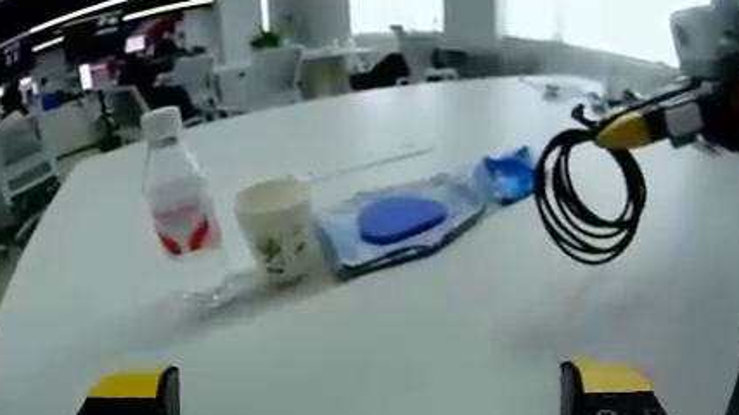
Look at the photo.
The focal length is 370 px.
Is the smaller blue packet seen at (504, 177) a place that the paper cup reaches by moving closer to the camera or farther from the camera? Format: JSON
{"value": "farther"}
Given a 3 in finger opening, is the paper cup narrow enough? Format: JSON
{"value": true}
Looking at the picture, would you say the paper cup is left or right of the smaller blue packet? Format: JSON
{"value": "left"}
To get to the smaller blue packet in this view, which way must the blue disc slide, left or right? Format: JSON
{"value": "right"}
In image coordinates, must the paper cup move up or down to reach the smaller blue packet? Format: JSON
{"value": "up"}
